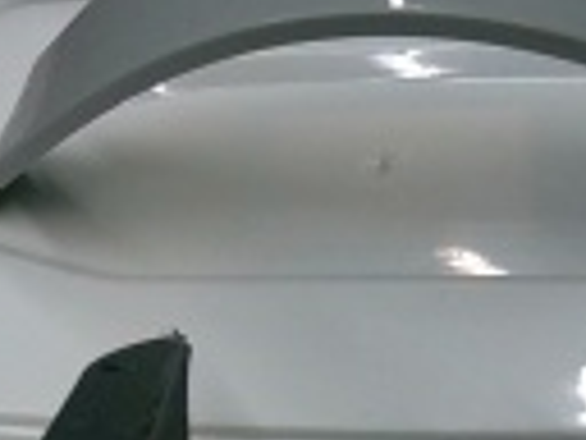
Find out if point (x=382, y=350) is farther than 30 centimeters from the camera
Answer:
No.
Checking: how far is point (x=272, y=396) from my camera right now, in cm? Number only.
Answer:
12.5
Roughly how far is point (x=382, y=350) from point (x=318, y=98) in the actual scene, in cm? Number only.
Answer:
7.5
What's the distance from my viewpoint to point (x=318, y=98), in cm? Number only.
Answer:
19.3
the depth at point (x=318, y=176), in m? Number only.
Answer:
0.176
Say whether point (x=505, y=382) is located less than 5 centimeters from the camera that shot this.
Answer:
No.
